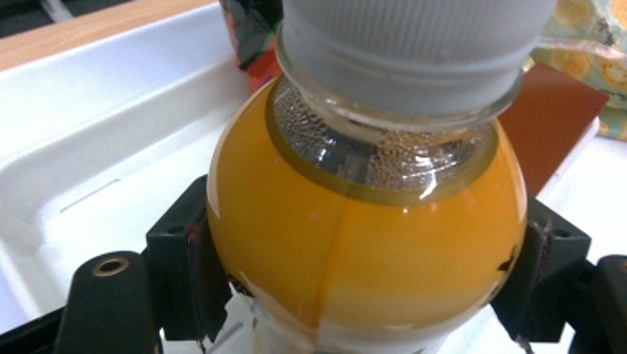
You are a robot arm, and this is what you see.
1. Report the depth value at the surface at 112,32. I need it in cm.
Approximately 34.6 cm.
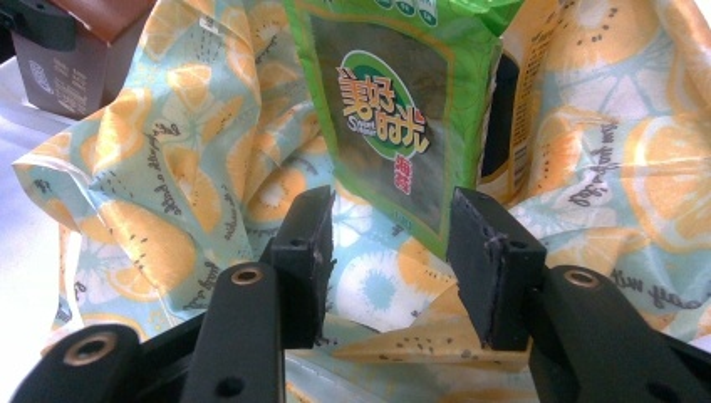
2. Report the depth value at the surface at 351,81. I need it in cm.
Approximately 16.0 cm.
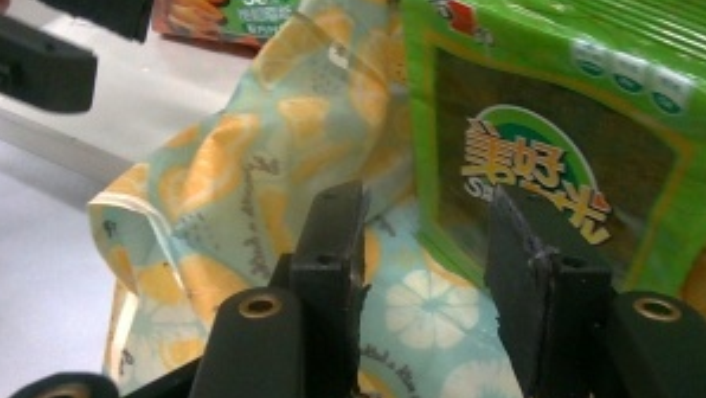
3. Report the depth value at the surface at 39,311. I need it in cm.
Approximately 26.1 cm.
